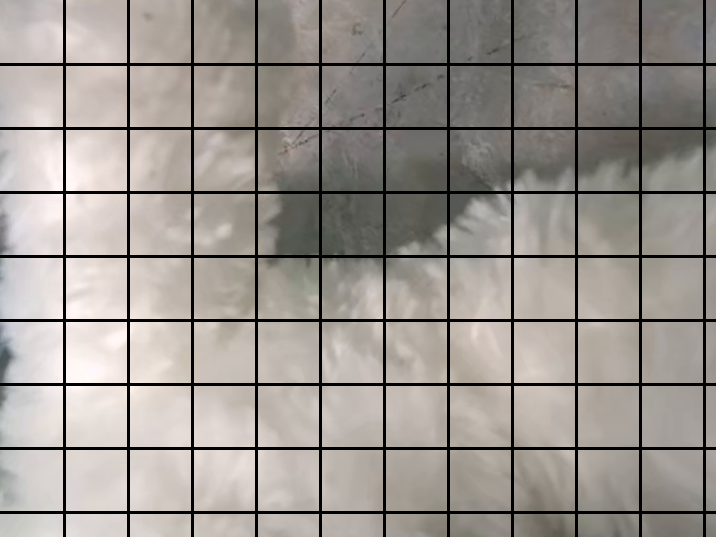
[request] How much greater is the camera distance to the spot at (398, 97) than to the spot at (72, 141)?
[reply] About 0.089 metres.
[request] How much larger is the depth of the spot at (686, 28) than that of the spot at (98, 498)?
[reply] I'd say 0.055 metres.
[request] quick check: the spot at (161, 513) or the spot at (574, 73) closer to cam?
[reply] Going with the spot at (161, 513).
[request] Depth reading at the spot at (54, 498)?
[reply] That's 0.099 metres.
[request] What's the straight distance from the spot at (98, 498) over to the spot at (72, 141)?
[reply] It comes to 0.053 metres.
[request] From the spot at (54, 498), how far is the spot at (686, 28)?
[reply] Just about 0.165 metres.
